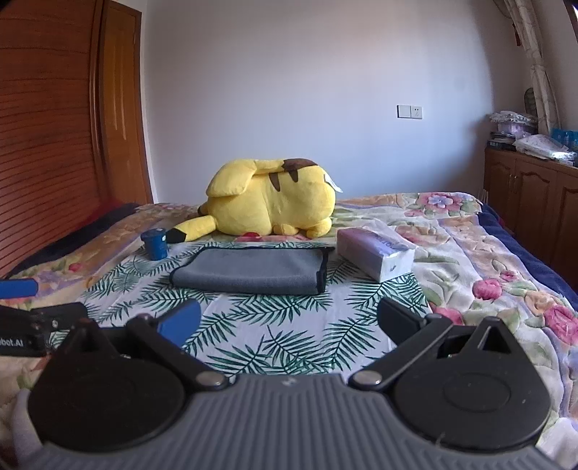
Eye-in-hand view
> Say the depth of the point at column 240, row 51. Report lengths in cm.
That's 145 centimetres.
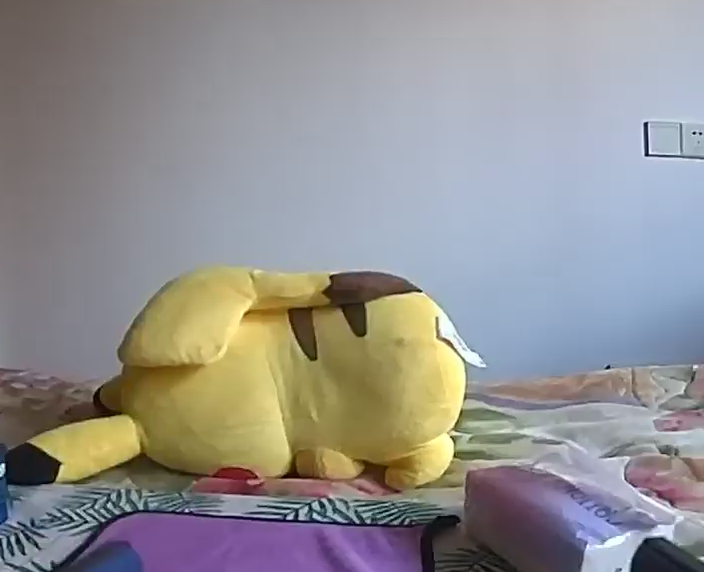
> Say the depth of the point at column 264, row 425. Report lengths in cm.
That's 74 centimetres.
